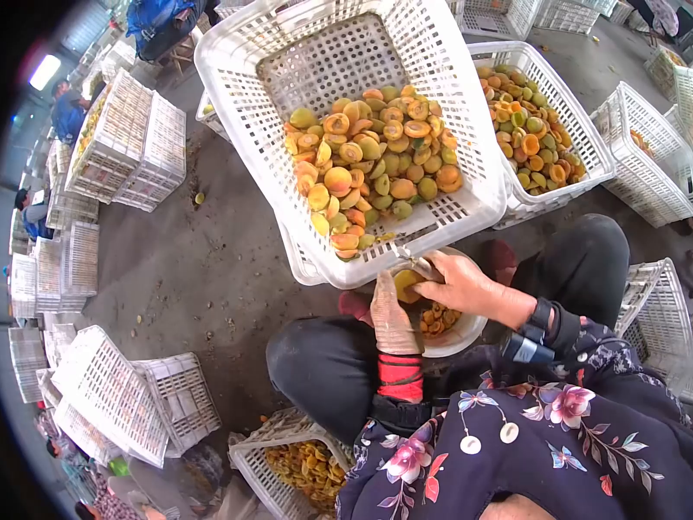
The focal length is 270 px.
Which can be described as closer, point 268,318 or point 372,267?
point 372,267

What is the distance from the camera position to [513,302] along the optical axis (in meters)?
0.274

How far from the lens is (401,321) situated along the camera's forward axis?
0.349 metres

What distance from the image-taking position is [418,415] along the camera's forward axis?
316 mm

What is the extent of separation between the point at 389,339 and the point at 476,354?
0.159 m

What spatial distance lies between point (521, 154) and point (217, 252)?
42.19 inches

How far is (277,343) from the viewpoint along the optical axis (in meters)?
0.357

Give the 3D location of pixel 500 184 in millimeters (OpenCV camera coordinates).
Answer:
(262, -134, 391)

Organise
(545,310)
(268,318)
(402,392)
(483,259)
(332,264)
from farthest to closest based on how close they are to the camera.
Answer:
(268,318), (483,259), (332,264), (402,392), (545,310)

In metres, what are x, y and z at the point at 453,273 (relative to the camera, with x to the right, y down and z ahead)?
(0.138, 0.017, 0.323)

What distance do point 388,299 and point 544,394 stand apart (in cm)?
24.8

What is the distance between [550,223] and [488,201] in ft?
1.486

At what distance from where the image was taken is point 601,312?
0.861 feet

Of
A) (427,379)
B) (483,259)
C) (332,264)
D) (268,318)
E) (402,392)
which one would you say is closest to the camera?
(402,392)

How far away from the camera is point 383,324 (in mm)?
350

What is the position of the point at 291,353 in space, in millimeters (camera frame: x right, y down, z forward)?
(-78, 126, 342)

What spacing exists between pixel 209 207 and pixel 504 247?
43.29 inches

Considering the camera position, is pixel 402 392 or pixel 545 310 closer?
pixel 545 310

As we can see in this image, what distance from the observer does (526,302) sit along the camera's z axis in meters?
0.272

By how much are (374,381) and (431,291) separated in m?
0.162

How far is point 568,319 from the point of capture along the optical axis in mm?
237

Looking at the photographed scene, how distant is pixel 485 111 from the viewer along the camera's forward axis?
32.8 centimetres

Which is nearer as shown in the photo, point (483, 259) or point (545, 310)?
point (545, 310)
